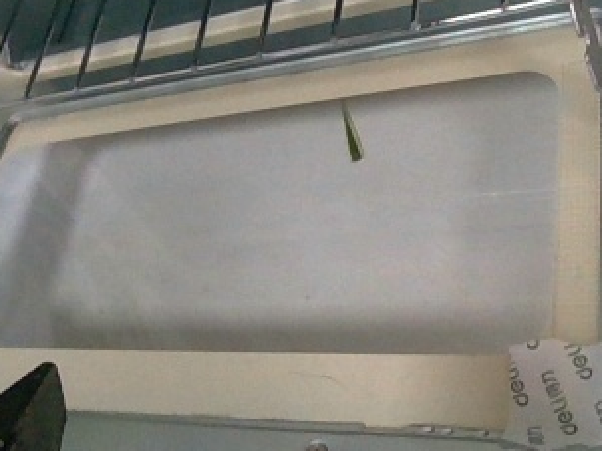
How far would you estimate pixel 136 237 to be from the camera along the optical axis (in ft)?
1.055

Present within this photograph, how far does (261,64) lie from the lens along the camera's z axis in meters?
0.276

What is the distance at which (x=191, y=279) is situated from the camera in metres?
0.299

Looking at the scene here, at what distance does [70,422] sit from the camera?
245 mm

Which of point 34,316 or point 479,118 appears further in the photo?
point 34,316

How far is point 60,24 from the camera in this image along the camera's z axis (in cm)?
34.0

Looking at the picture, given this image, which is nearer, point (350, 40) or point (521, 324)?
point (521, 324)

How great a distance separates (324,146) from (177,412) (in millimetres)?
117

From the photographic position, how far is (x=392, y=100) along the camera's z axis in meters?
0.293

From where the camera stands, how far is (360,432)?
200 mm

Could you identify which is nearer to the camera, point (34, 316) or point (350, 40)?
point (350, 40)

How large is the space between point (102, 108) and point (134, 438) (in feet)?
0.449

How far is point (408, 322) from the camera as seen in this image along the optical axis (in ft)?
0.822

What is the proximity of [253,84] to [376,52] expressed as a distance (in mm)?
48

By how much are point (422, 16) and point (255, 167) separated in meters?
0.092

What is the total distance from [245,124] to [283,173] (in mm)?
33

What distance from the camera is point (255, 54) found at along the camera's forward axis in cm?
27.8

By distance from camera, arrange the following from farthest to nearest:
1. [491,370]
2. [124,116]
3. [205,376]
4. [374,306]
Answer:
1. [124,116]
2. [374,306]
3. [205,376]
4. [491,370]

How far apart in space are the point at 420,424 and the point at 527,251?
7.5 cm

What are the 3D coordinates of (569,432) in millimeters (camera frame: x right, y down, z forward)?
(60, 46, 176)

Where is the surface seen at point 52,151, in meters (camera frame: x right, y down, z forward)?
(-0.117, -0.035, 0.371)

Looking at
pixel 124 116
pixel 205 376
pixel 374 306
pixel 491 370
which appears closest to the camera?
pixel 491 370

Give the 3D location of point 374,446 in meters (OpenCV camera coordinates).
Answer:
(0.018, 0.054, 0.196)
